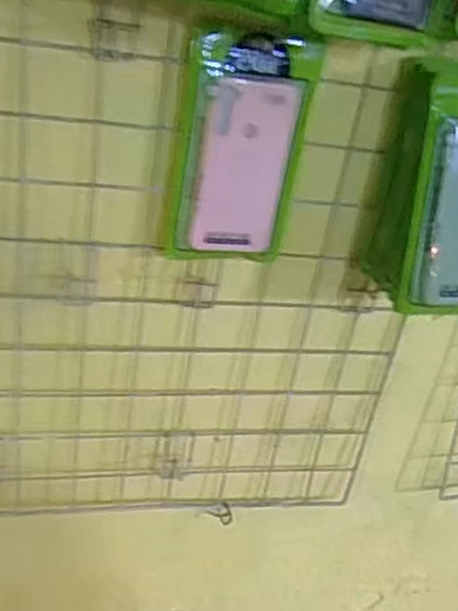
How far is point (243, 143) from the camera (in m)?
0.607
